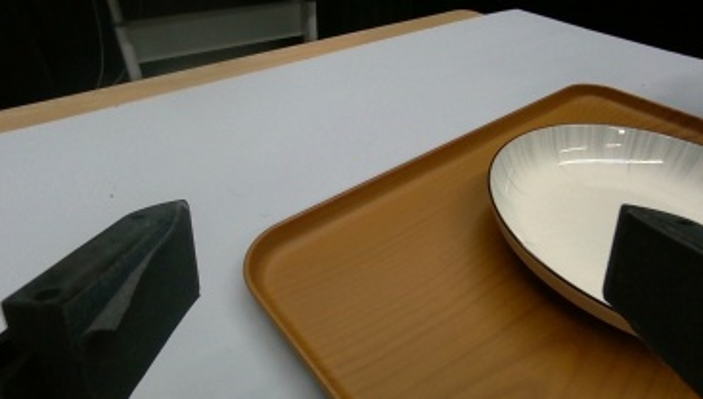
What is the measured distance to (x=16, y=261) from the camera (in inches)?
8.94

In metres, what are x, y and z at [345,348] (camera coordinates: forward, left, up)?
(0.188, 0.003, -0.067)

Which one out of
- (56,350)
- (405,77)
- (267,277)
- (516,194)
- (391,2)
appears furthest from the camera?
(391,2)

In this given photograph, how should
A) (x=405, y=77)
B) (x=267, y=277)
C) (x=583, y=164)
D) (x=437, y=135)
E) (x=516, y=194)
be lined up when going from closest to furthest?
(x=267, y=277) → (x=516, y=194) → (x=583, y=164) → (x=437, y=135) → (x=405, y=77)

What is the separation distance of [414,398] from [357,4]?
161.9 cm

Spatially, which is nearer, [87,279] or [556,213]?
[87,279]

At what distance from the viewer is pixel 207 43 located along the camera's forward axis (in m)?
1.485

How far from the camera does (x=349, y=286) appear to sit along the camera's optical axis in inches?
8.46

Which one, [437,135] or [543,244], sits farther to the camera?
[437,135]

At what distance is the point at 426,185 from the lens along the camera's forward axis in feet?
0.927

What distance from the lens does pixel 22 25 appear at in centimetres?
107.9

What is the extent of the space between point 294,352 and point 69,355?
13.4 cm

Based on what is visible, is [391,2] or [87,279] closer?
[87,279]

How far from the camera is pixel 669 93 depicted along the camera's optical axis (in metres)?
0.410

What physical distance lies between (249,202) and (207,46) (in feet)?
4.653

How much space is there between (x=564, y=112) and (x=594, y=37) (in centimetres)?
25.1

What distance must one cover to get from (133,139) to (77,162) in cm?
4.2

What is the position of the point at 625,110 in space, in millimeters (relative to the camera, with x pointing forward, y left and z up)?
(369, -248, 81)

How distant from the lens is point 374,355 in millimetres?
185

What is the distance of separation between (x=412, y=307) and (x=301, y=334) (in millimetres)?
56

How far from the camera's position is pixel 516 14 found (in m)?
0.615

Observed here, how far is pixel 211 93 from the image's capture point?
0.391 metres

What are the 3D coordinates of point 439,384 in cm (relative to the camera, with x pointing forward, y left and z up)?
(17.5, -3.7, -7.8)
